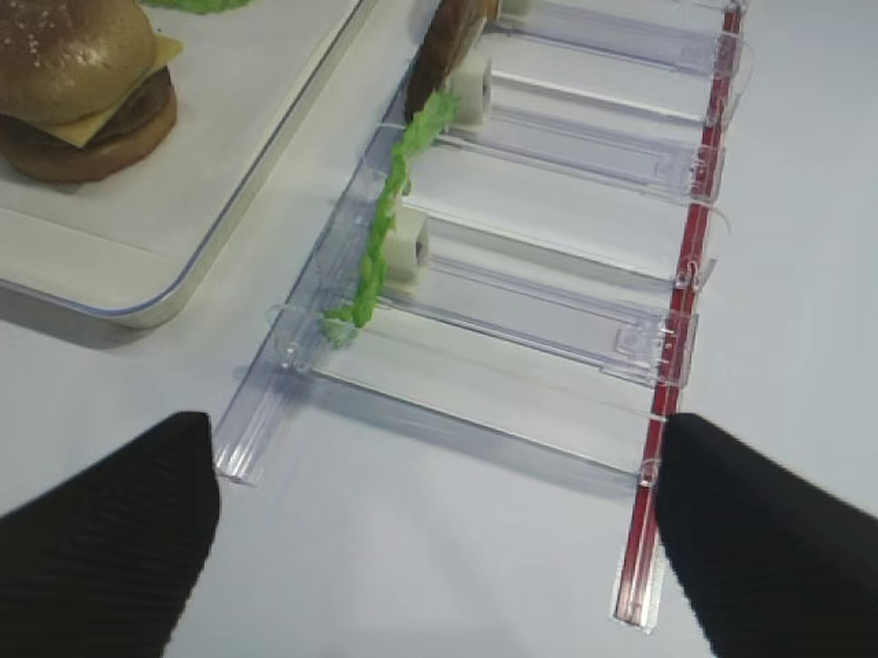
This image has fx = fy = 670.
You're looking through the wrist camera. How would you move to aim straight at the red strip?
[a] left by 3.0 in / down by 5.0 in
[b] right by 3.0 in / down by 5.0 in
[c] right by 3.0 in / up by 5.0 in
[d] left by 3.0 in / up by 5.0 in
[b]
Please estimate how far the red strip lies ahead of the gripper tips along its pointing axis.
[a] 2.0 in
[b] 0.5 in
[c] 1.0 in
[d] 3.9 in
[d]
